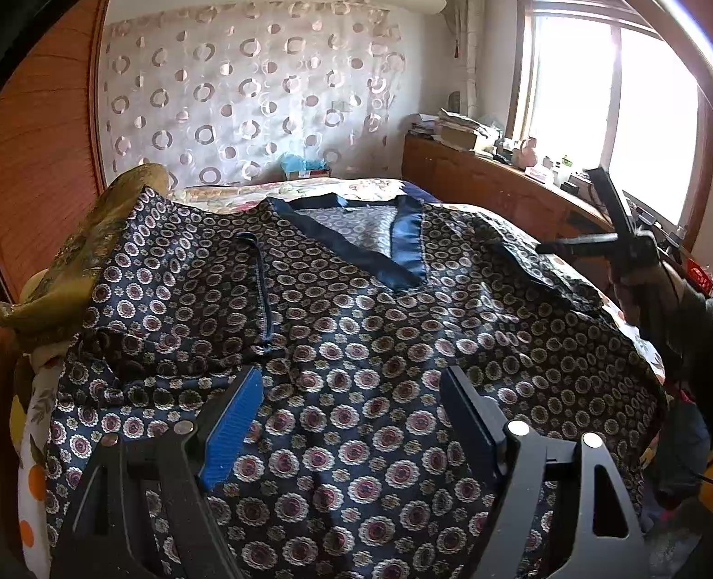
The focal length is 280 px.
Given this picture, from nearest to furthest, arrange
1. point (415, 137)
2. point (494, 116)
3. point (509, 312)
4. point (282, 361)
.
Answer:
point (282, 361)
point (509, 312)
point (494, 116)
point (415, 137)

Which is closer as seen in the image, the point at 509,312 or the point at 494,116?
the point at 509,312

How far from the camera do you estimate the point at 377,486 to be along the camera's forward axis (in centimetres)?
11.6

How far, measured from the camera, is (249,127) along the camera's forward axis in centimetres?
165.7

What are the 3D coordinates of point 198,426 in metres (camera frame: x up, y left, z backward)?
(-0.040, 0.047, -0.068)

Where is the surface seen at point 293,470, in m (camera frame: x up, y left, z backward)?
(-0.090, 0.031, -0.119)

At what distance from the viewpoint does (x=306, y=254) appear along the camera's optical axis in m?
0.292

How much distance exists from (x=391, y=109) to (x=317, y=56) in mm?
740

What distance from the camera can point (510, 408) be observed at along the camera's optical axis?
0.162 metres

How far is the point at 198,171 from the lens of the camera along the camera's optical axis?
167.1cm

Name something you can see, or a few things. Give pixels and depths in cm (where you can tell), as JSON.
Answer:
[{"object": "blue V-neck collar", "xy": [404, 248], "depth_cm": 32.7}, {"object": "curtain", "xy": [247, 96], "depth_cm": 151.3}, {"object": "shirt", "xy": [358, 340], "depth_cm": 20.1}, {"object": "olive-gold cushion", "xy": [73, 261]}]

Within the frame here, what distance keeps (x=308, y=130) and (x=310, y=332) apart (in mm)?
2069

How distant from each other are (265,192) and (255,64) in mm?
1106

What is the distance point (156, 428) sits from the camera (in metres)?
0.123

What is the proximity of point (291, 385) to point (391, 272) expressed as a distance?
156 mm

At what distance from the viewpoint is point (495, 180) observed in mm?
1476

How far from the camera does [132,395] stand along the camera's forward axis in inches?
5.14

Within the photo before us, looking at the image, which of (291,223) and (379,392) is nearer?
(379,392)
